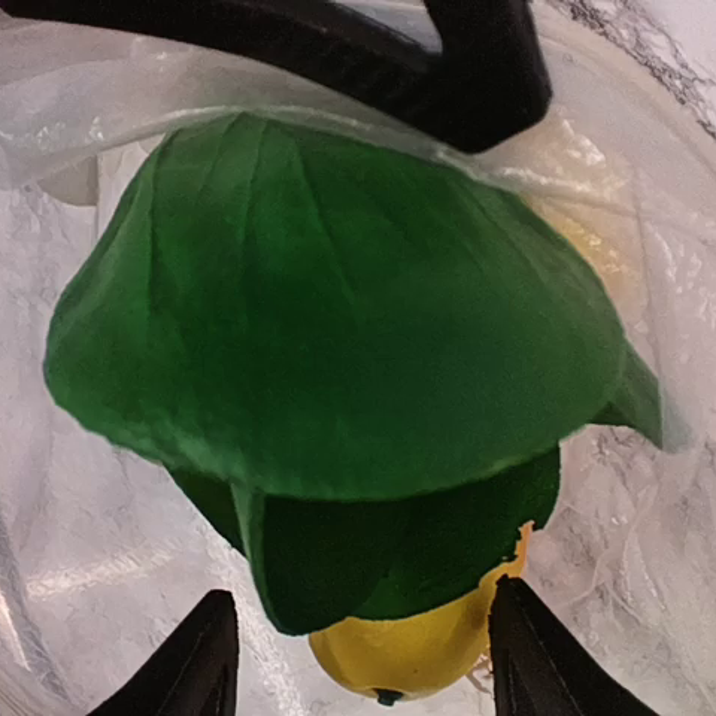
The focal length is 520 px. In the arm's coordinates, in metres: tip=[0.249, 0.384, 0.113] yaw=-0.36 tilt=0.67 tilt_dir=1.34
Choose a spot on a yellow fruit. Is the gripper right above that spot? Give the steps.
Yellow fruit: pixel (410, 657)
Going straight down, the gripper lands at: (359, 614)
Offset right in the image ≈ 0.010 m
Offset up in the image ≈ -0.010 m
Image right, in the arm's axes = (cos(yaw), sin(yaw)) = (cos(-0.36), sin(-0.36)) = (0.936, -0.352)
Image up, in the arm's axes = (-sin(yaw), cos(yaw)) = (0.352, 0.936)
Move = offset right * image right + offset up * image up = 0.010 * (0.936, -0.352) + (-0.010) * (0.352, 0.936) = (0.006, -0.013) m
Goal = tip + move = (0.249, 0.384) + (0.006, -0.013) = (0.255, 0.371) m
Distance to move = sqrt(0.006^2 + (-0.013)^2) = 0.014 m
Lined up (within 0.02 m)? 0.014 < 0.02, so yes
